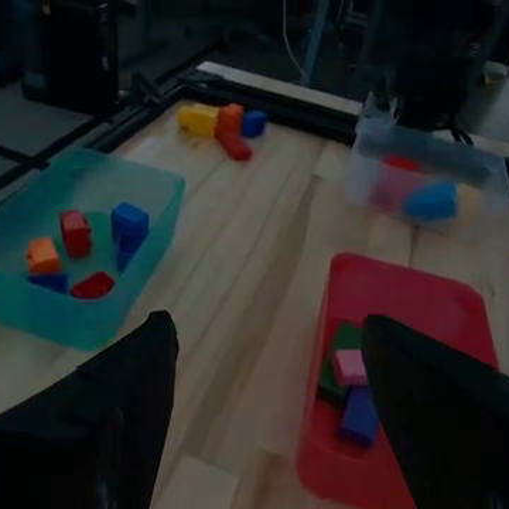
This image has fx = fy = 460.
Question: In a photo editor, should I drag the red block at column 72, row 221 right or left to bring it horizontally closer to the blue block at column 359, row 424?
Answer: right

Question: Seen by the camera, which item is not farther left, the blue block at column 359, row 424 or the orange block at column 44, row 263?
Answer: the blue block

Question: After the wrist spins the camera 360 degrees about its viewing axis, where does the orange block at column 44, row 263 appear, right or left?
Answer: left

